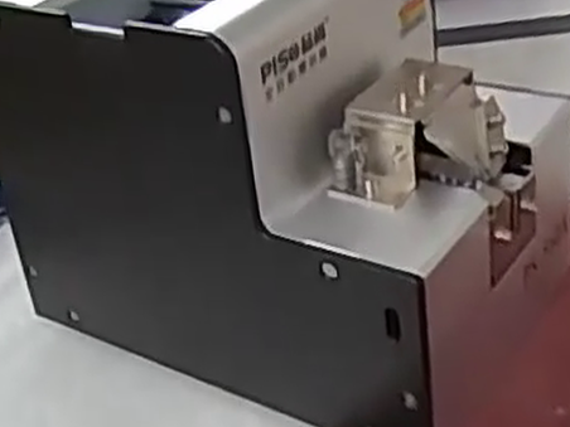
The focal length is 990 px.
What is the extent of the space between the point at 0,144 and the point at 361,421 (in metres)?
0.167

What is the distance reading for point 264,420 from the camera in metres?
0.351

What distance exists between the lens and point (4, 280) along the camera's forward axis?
43.9cm

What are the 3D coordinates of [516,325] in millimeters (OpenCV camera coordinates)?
(82, 40, 360)

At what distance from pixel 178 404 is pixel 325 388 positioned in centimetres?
6.0

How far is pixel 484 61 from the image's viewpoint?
60.2 cm

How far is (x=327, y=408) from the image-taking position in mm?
338

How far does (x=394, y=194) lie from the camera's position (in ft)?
1.051

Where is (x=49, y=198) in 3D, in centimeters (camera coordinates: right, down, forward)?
(-9.0, -0.6, 37.7)

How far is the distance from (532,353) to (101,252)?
162 mm

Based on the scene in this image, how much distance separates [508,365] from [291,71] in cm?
13.0

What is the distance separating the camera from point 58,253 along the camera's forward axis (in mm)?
389

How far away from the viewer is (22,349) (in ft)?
1.331

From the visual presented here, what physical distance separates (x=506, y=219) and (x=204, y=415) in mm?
127

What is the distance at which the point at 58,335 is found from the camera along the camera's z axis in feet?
1.322

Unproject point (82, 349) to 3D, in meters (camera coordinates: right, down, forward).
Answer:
(-0.080, 0.054, 0.395)

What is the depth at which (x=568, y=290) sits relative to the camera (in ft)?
1.244

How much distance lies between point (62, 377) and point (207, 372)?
0.214ft
